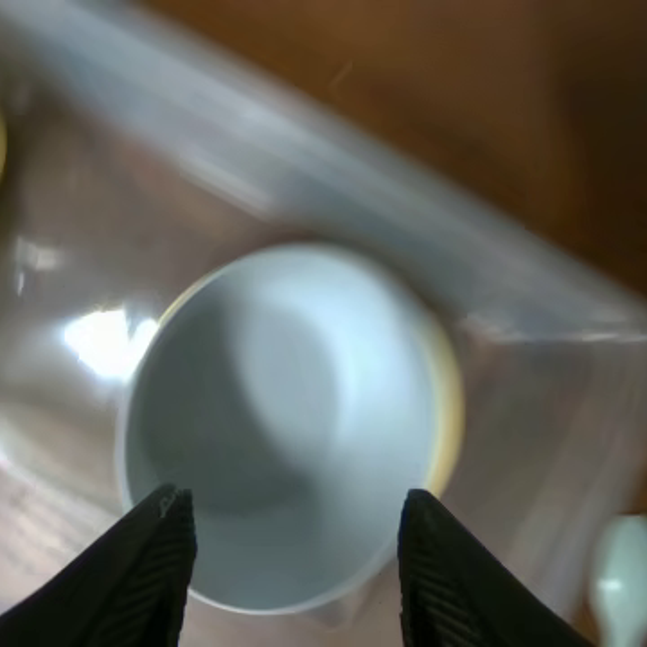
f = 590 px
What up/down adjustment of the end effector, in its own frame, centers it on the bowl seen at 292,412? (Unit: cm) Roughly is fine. 8 cm down
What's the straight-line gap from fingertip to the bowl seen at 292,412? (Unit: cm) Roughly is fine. Approximately 17 cm
